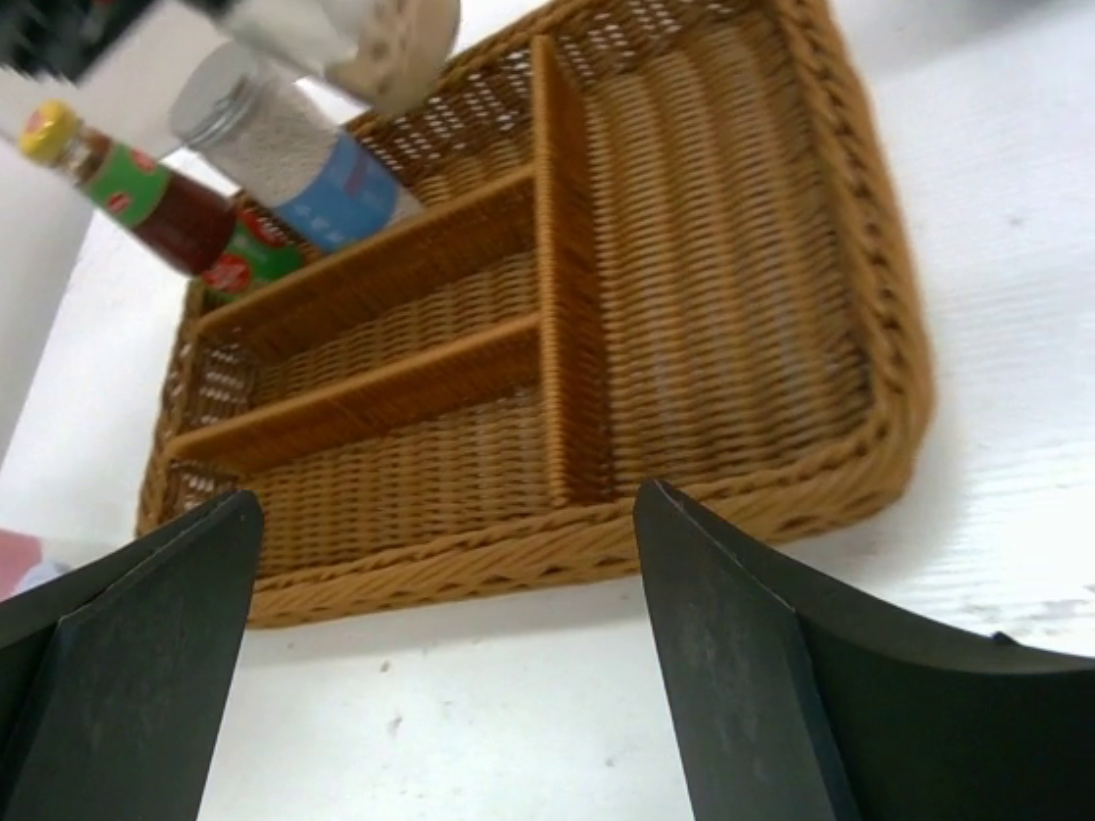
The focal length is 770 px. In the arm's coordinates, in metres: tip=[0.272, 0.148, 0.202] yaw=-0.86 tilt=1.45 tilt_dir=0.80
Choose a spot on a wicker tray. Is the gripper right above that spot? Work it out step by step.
Wicker tray: at (649, 279)
Going straight down, the gripper lands at: (760, 667)
Gap right in the picture ≈ -0.010 m
Gap up in the picture ≈ 0.174 m
Picture right, in the arm's axes = (cos(yaw), sin(yaw)) = (cos(-0.86), sin(-0.86)) = (0.652, -0.758)
Picture up, in the arm's axes = (-sin(yaw), cos(yaw)) = (0.758, 0.652)
Move = gap right × picture right + gap up × picture up = -0.010 × (0.652, -0.758) + 0.174 × (0.758, 0.652) = (0.125, 0.121) m
Target = tip + move = (0.272, 0.148) + (0.125, 0.121) = (0.397, 0.269) m
Distance to move = √(0.125² + 0.121²) = 0.174 m
Lined up (within 0.02 m)? 0.174 ≥ 0.02, so no
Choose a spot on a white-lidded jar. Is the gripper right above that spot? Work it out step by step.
White-lidded jar: at (239, 110)
Going straight down, the gripper lands at: (760, 667)
Gap right in the picture ≈ -0.142 m
Gap up in the picture ≈ 0.248 m
Picture right, in the arm's axes = (cos(yaw), sin(yaw)) = (cos(-0.86), sin(-0.86)) = (0.652, -0.758)
Picture up, in the arm's axes = (-sin(yaw), cos(yaw)) = (0.758, 0.652)
Move = gap right × picture right + gap up × picture up = -0.142 × (0.652, -0.758) + 0.248 × (0.758, 0.652) = (0.095, 0.269) m
Target = tip + move = (0.272, 0.148) + (0.095, 0.269) = (0.367, 0.417) m
Distance to move = √(0.095² + 0.269²) = 0.285 m
Lined up (within 0.02 m)? 0.285 ≥ 0.02, so no
